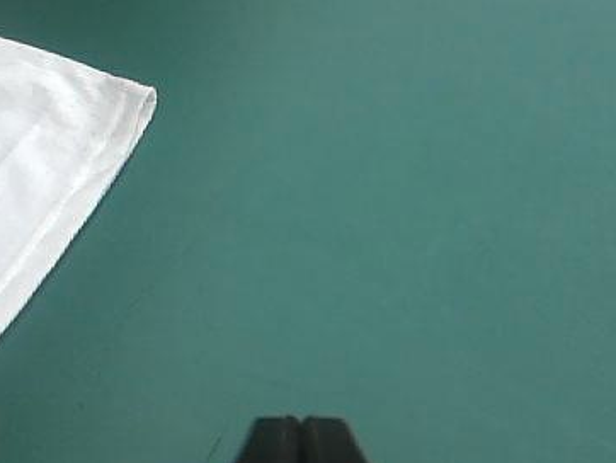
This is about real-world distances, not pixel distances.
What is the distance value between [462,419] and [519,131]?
187 mm

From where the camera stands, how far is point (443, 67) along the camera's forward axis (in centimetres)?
52.7

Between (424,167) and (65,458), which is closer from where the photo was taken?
(65,458)

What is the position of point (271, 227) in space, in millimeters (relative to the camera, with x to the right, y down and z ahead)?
(-20, -2, 450)

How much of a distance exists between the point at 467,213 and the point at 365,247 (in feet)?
0.214

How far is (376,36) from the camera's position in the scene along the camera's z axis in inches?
20.89

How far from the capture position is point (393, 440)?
15.91 inches

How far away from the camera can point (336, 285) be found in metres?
0.440

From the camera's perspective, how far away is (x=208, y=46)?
1.652 ft

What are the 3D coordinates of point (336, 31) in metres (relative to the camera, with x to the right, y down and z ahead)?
(0.017, -0.124, 0.527)

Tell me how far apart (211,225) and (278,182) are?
1.83 inches

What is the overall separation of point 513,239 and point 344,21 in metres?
0.174

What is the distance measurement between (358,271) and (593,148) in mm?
174

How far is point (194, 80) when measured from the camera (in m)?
0.490

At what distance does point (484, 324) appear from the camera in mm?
442

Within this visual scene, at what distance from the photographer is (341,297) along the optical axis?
43.7cm

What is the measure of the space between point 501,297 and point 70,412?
0.750ft

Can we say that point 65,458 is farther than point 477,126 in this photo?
No

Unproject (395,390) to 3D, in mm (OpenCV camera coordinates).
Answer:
(44, 79, 416)

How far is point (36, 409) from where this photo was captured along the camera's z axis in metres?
0.382
